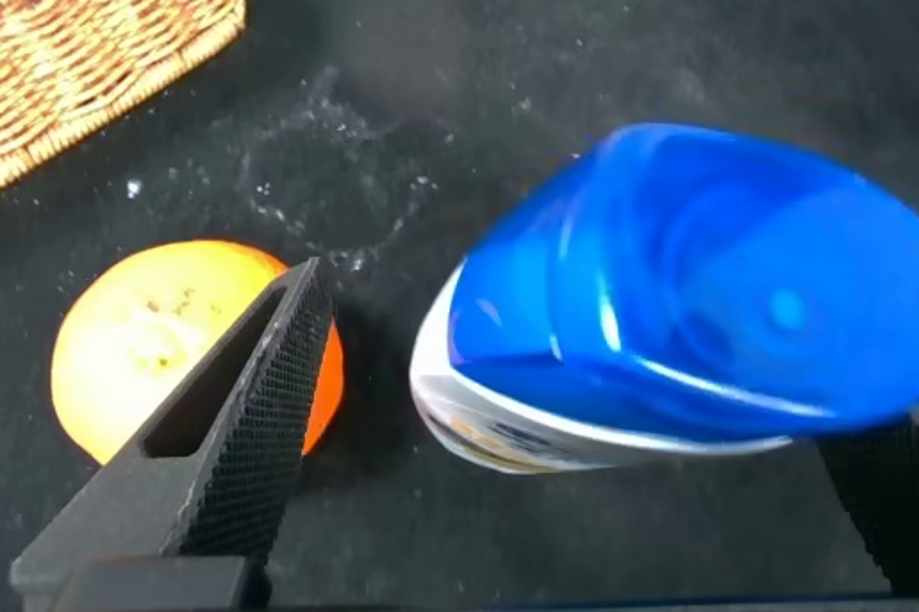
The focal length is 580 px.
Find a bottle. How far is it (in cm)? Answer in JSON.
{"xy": [695, 309], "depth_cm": 5.6}
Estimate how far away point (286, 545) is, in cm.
18.9
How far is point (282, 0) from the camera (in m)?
0.260
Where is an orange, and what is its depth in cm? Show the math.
Pixel: (163, 302)
Endpoints: (59, 416), (221, 241)
Size in pixels = √((221 - 59)² + (416 - 241)²) = 238 px
Real size ≈ 5.8 cm
Distance = focal length × real size / size in pixels = 580 × 5.8 / 238 = 14.1 cm
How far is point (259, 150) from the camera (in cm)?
23.4
